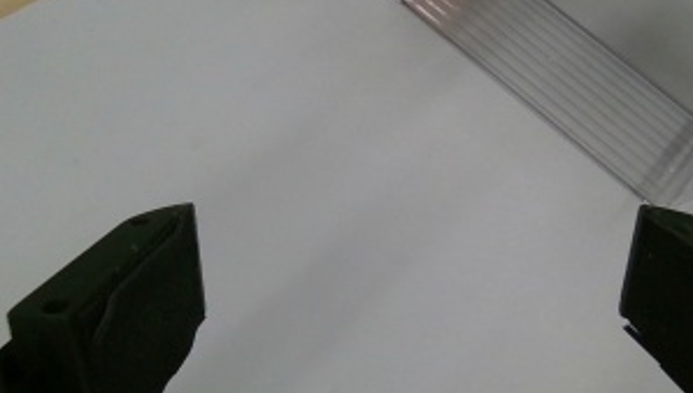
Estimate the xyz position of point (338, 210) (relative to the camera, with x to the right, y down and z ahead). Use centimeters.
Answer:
(-0.4, 0.8, 29.7)

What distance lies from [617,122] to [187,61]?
0.293 meters

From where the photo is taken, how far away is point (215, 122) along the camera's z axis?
12.33 inches

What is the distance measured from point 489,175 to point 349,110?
0.098m

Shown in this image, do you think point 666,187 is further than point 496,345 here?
Yes

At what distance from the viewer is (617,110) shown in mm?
353

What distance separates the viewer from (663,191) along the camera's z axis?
0.327 meters

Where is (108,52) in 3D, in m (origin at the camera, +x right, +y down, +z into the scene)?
(-0.146, -0.088, 0.326)

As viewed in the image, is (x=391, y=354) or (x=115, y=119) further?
(x=115, y=119)

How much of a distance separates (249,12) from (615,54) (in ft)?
0.886

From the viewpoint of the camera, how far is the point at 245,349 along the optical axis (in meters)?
0.257

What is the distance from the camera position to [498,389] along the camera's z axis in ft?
0.855

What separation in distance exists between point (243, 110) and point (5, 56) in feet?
0.461

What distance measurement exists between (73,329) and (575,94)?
14.30 inches

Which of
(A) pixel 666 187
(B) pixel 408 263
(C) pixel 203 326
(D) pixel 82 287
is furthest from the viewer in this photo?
(A) pixel 666 187

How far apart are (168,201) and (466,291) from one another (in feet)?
0.574

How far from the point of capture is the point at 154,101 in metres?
0.315

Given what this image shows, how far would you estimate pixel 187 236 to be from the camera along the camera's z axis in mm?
91

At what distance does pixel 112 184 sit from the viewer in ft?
0.948

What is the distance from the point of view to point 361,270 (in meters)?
0.282

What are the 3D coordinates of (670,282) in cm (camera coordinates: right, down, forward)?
(5.5, 1.4, 8.0)

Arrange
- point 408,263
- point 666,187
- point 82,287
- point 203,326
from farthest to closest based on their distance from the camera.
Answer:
point 666,187 → point 408,263 → point 203,326 → point 82,287

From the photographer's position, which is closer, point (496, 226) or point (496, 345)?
point (496, 345)
